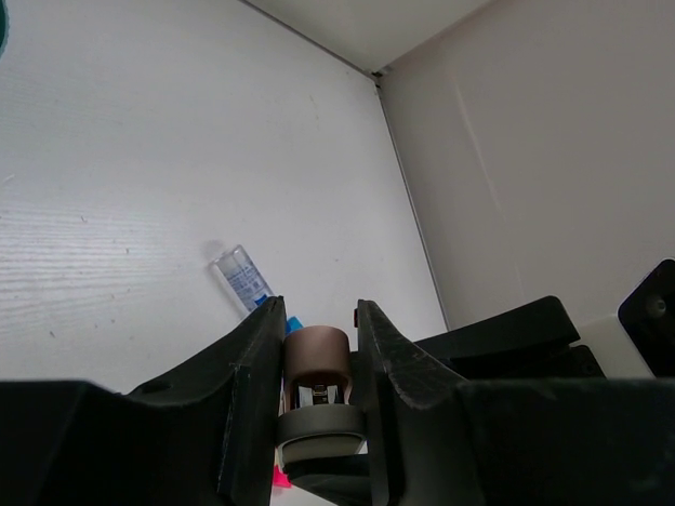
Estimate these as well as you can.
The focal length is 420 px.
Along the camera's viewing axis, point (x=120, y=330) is 335 millimetres out.
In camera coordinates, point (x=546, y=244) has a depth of 791 millimetres.
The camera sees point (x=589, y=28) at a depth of 734 millimetres.
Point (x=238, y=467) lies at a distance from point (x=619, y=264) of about 824 millimetres.
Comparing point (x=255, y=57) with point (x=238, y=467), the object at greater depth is point (x=255, y=57).
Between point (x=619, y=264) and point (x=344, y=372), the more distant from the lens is point (x=619, y=264).
